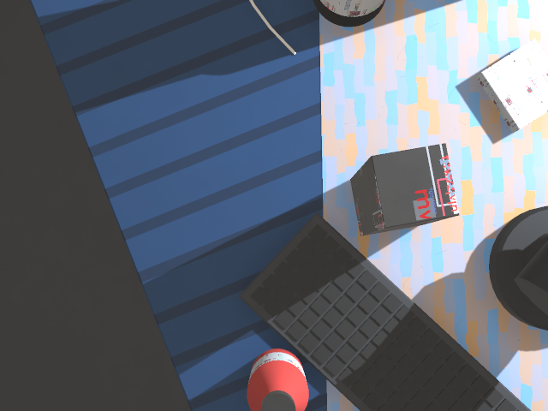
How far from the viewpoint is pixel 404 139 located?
959mm

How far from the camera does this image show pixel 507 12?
0.970 meters

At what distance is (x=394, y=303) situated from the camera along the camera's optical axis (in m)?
0.930

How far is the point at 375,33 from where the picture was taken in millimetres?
968

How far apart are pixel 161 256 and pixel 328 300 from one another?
19.7 centimetres

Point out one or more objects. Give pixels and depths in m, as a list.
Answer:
- bottle [277,383]: 0.766 m

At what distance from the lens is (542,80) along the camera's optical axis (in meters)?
0.938

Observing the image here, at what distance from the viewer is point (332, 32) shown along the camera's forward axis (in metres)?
0.968

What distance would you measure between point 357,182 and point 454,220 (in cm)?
14.0

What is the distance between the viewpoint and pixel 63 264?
156.5cm

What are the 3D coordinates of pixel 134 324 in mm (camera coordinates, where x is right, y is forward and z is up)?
(-261, 1557, -224)

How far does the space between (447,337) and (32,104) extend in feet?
3.240

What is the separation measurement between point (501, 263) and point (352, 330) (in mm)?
180

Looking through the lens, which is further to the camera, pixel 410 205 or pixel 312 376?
pixel 312 376

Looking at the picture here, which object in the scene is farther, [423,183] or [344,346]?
[344,346]

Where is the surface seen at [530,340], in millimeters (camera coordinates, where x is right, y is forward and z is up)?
(291, 943, -153)

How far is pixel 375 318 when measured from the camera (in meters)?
0.929
